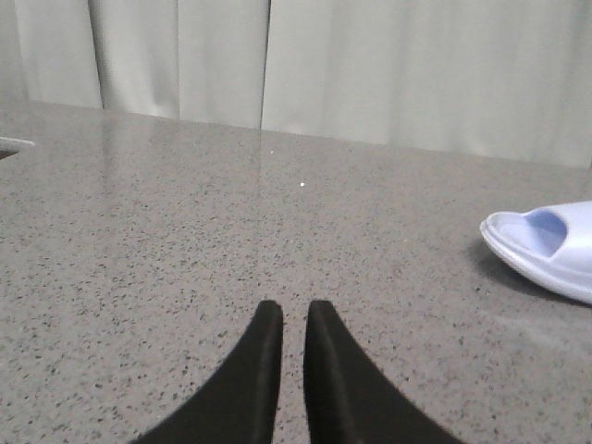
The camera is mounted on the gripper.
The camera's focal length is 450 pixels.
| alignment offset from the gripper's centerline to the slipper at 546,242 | right by 17.7 centimeters; down by 6.6 centimeters |
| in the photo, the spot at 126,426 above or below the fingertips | below |
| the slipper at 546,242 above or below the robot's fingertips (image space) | above |
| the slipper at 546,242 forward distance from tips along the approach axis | 19.1 centimeters |
